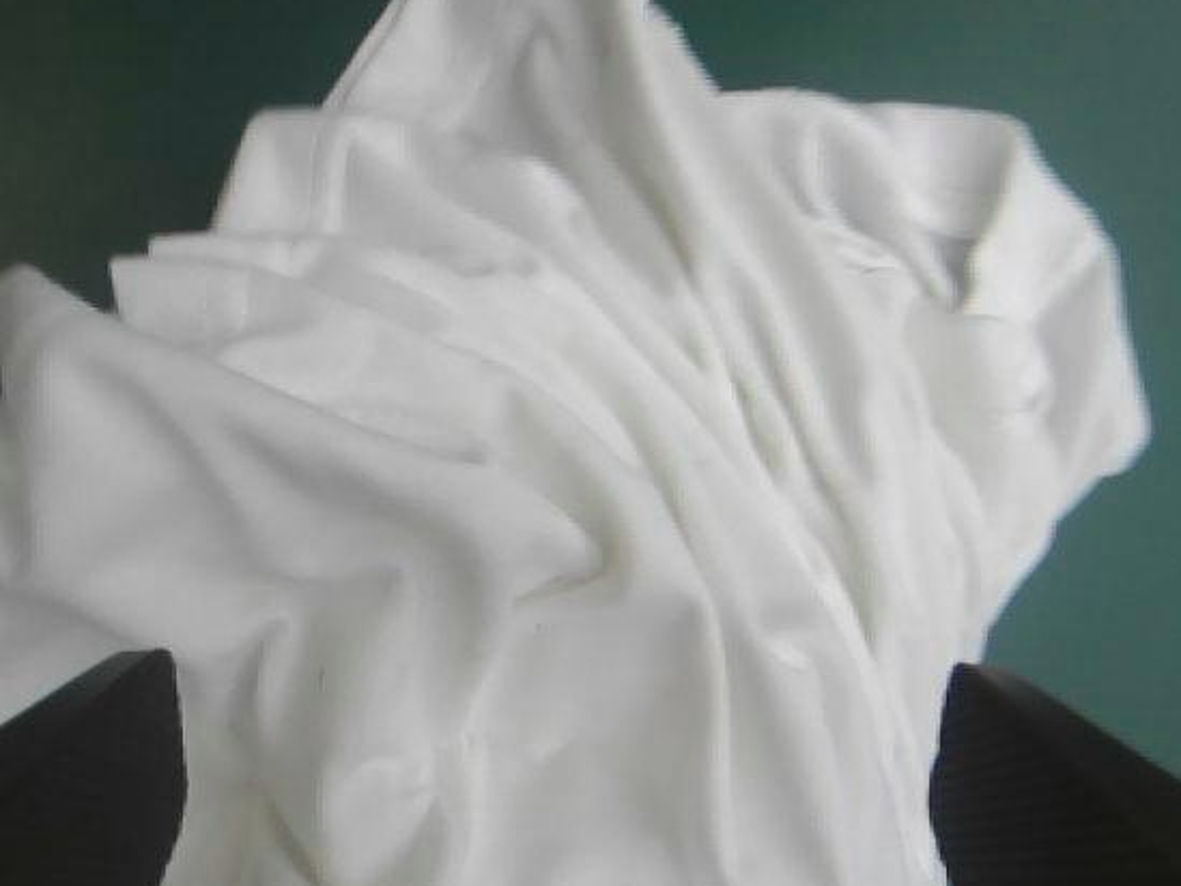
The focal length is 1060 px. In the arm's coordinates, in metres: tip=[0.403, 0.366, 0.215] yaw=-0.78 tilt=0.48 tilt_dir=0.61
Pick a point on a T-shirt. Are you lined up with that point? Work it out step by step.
T-shirt: pixel (683, 325)
Spot straight below the gripper: (519, 677)
Offset right in the image ≈ 0.032 m
Offset up in the image ≈ 0.067 m
Image right, in the arm's axes = (cos(yaw), sin(yaw)) = (cos(-0.78), sin(-0.78)) = (0.711, -0.703)
Image up, in the arm's axes = (-sin(yaw), cos(yaw)) = (0.703, 0.711)
Move = offset right × image right + offset up × image up = 0.032 × (0.711, -0.703) + 0.067 × (0.703, 0.711) = (0.070, 0.025) m
Goal = tip + move = (0.403, 0.366) + (0.070, 0.025) = (0.473, 0.391) m
Distance to move = √(0.070² + 0.025²) = 0.074 m
Lined up (within 0.02 m)? 0.074 ≥ 0.02, so no
